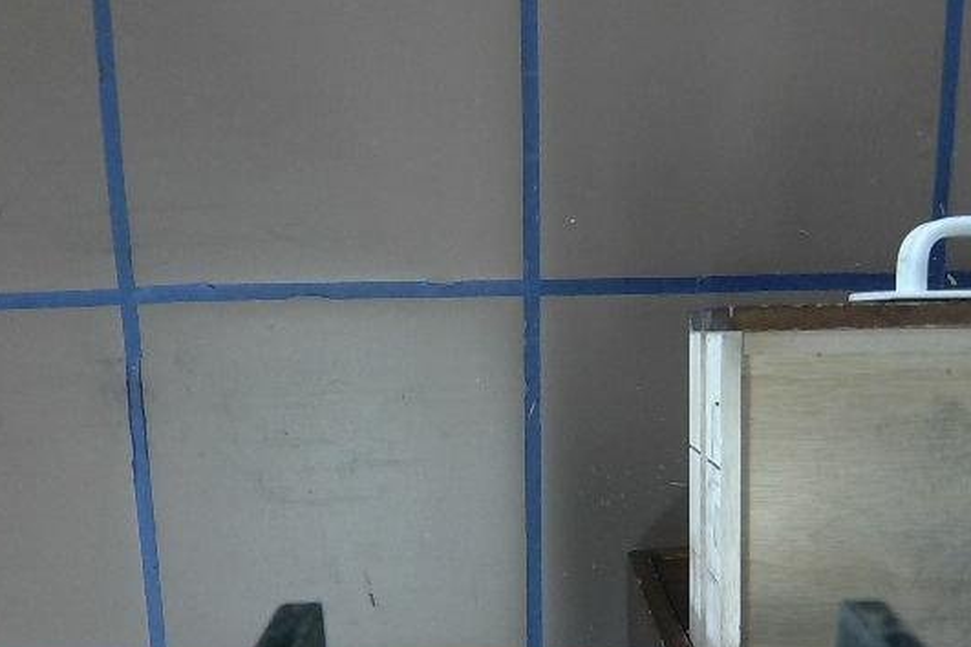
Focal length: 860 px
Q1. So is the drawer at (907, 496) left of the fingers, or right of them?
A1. right

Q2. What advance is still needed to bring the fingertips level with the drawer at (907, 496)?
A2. 233 mm

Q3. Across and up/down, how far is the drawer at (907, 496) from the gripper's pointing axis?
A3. right: 163 mm, then down: 52 mm

